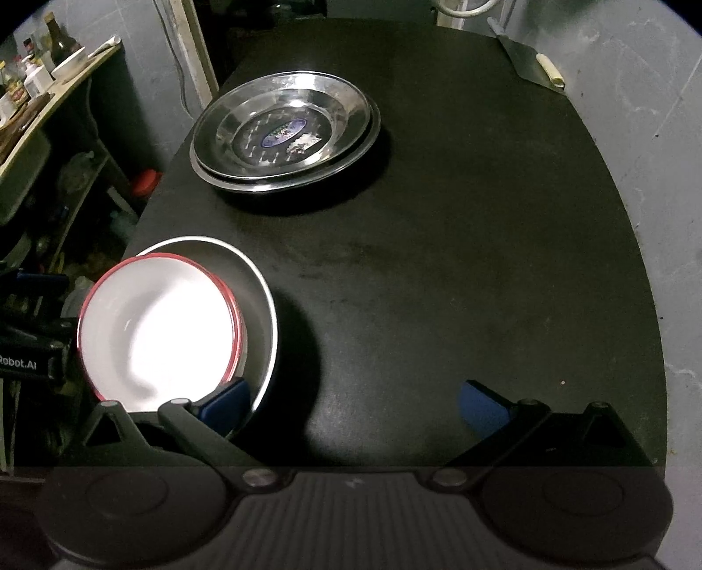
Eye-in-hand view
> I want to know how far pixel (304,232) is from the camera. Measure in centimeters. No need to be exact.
24 cm
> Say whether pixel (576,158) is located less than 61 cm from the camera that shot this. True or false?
true
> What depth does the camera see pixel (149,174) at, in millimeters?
1005 mm
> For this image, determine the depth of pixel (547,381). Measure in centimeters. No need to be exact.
19 cm
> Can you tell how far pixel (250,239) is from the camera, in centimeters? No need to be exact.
24 cm
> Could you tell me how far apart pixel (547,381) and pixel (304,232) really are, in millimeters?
205 mm
